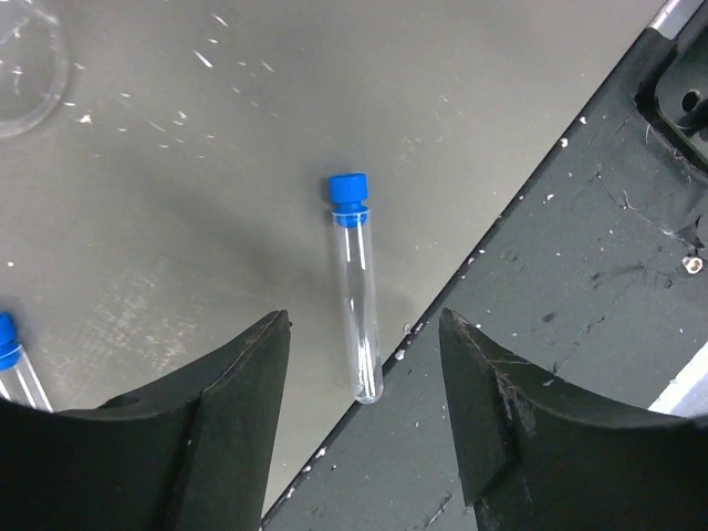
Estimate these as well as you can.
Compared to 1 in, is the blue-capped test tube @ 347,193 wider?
nope
